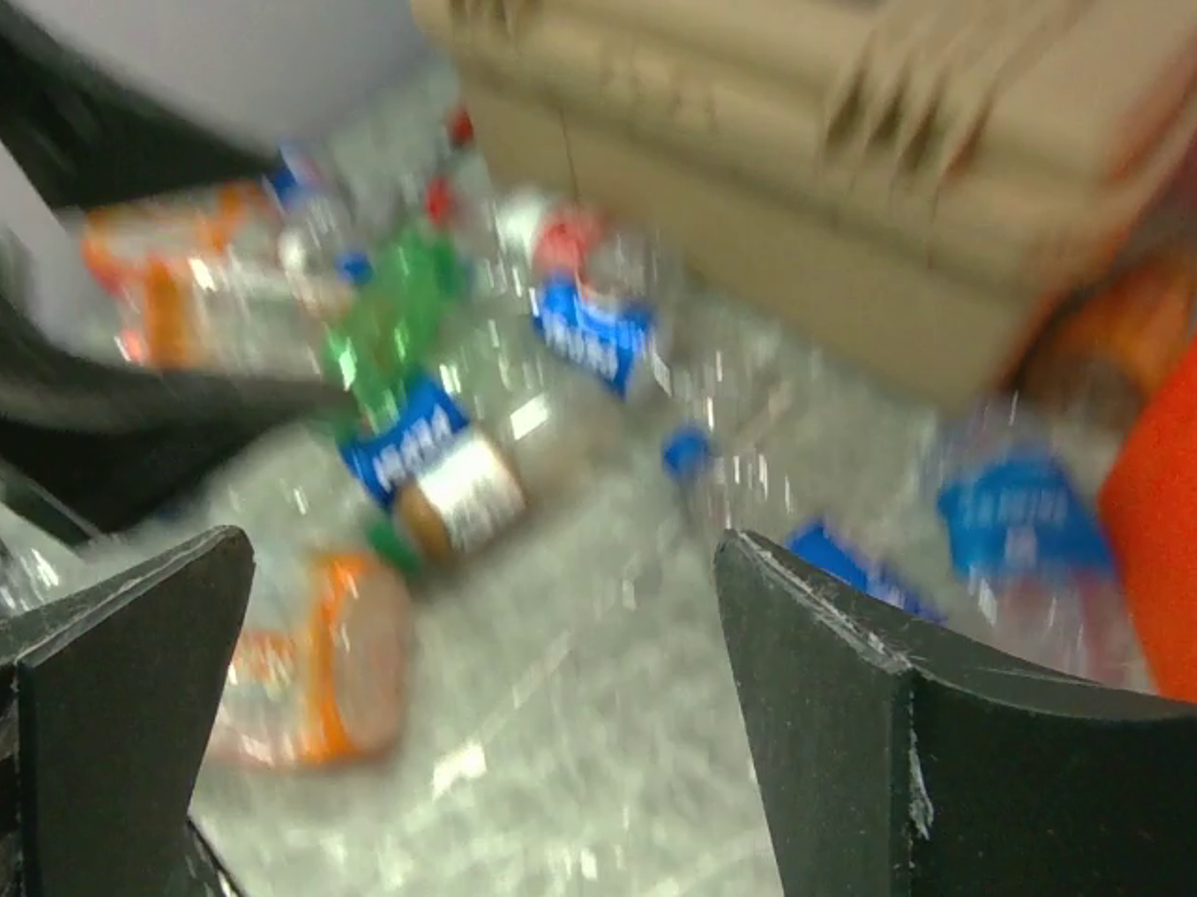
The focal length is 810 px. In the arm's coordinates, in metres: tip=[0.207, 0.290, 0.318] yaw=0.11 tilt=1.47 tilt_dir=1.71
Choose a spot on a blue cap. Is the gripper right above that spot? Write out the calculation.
Blue cap: at (689, 449)
Spot straight below the gripper: (640, 827)
Error right in the picture ≈ 0.047 m
Error up in the picture ≈ 0.190 m
Picture right, in the arm's axes = (cos(yaw), sin(yaw)) = (cos(0.11), sin(0.11)) = (0.994, 0.110)
Picture up, in the arm's axes = (-sin(yaw), cos(yaw)) = (-0.110, 0.994)
Move = error right * picture right + error up * picture up = 0.047 * (0.994, 0.110) + 0.190 * (-0.110, 0.994) = (0.026, 0.194) m
Target = tip + move = (0.207, 0.290) + (0.026, 0.194) = (0.233, 0.484) m
Length of the move = sqrt(0.026^2 + 0.194^2) = 0.196 m
Lined up (within 0.02 m)? 0.196 >= 0.02, so no
